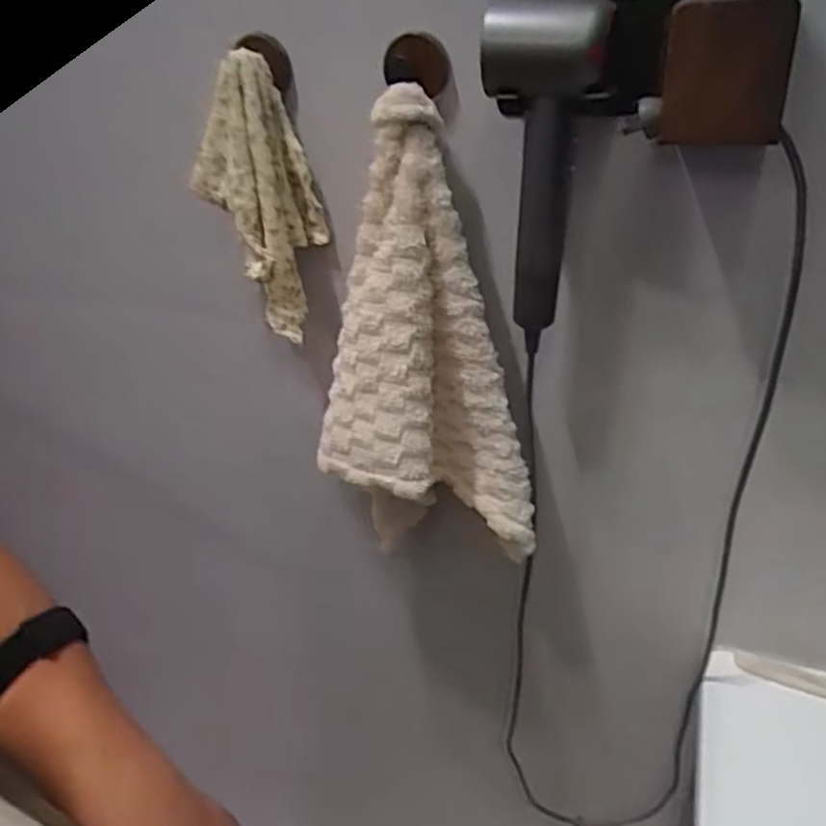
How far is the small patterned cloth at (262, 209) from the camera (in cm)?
68.4
